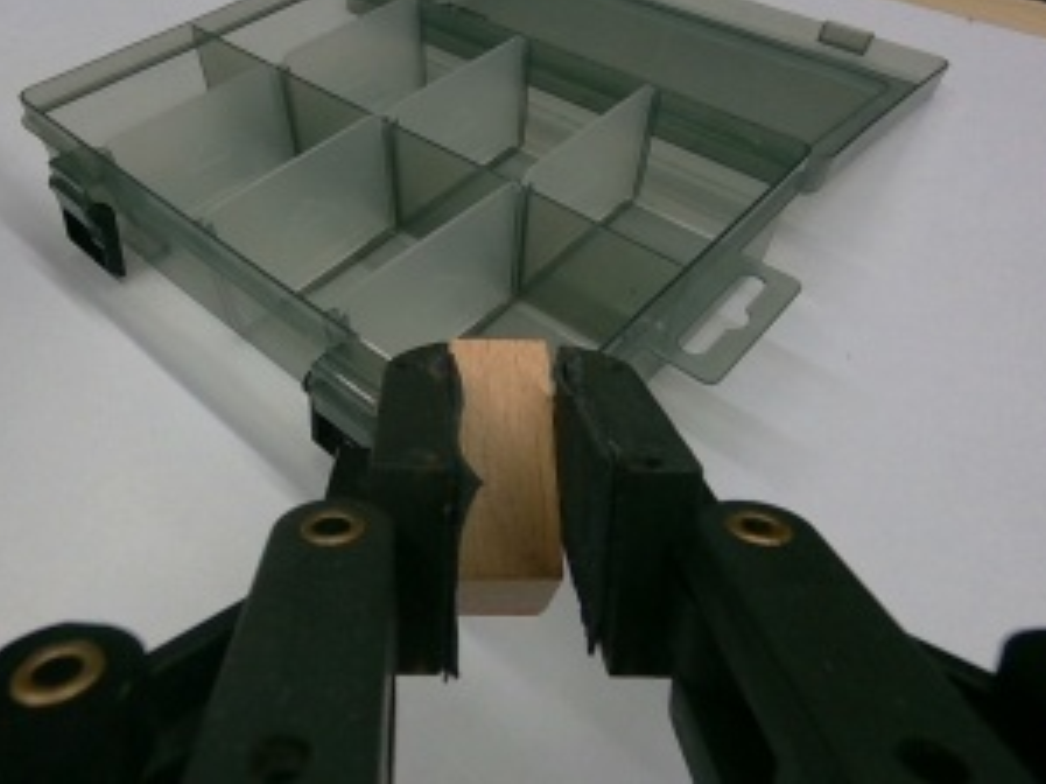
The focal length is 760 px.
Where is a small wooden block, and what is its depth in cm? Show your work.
Position in the image: (509, 579)
Opposite edges: (504, 339), (511, 612)
Size in the image = √((511 − 504)² + (612 − 339)²) = 273 px
True size ≈ 3.5 cm
Distance from the camera = focal length × true size / size in the image = 760 × 3.5 / 273 = 9.7 cm
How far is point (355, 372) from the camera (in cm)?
16.3
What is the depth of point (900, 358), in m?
0.21
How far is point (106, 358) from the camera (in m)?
0.21
